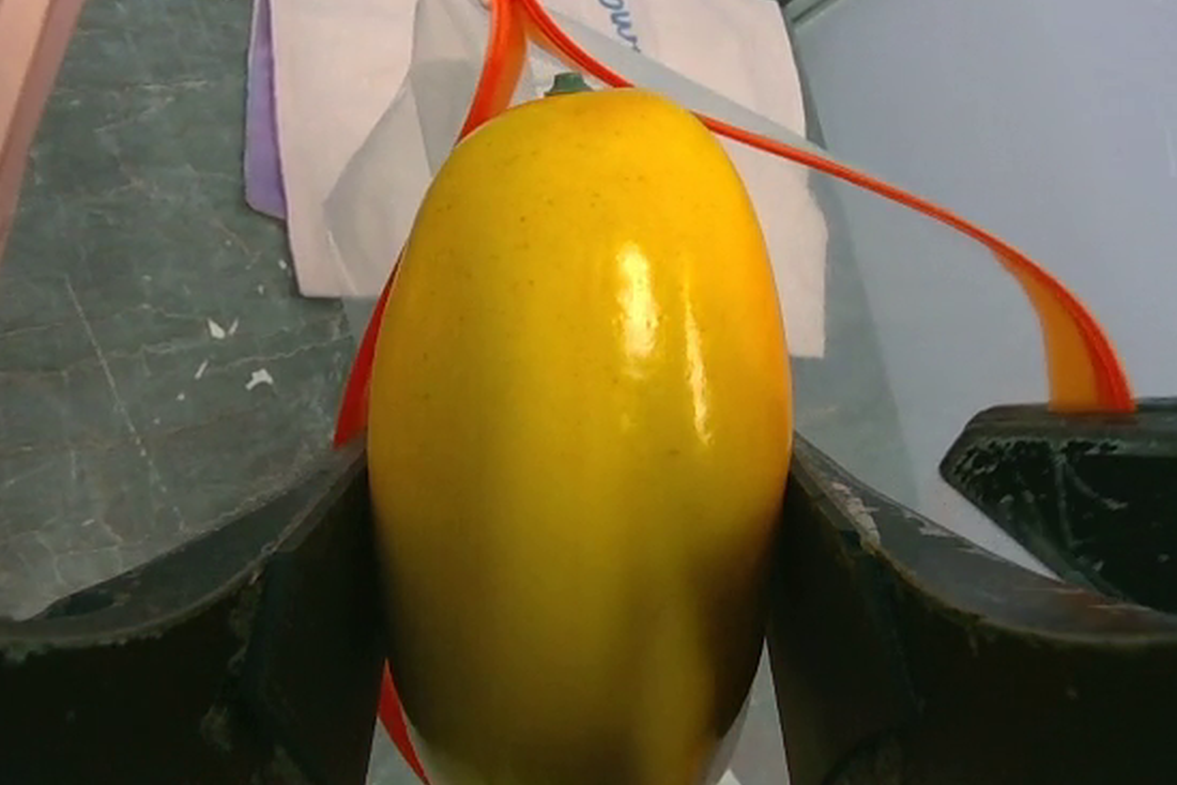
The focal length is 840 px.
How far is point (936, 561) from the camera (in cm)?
8.5
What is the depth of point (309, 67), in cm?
38.2
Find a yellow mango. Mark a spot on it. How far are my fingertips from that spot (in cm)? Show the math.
Where the fingertips would meet: pixel (577, 438), depth ≈ 14.9 cm
Yellow mango: pixel (581, 390), depth ≈ 9.1 cm
Ahead = object depth - fingertip depth = 9.1 - 14.9 = -5.8 cm
Right of the fingertips ≈ 0.1 cm
Down from the fingertips ≈ -1.3 cm
Total distance = √(ahead² + right² + down²) = √((-5.8)² + 0.1² + (-1.3)²) = 5.9 cm
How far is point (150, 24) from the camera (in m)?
0.35
